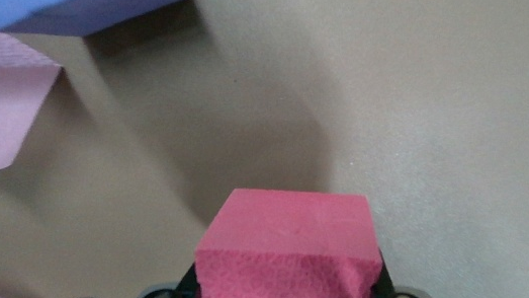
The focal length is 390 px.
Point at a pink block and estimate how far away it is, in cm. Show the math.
Position in the image: (289, 261)
Endpoints: (198, 278), (376, 278)
Apparent size = 376 - 198 = 178 px
Actual size ~ 5.8 cm
Depth = focal length * actual size / apparent size = 390 * 5.8 / 178 = 12.7 cm
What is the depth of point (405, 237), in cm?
22.4
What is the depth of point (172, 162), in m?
0.211
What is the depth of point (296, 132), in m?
0.210
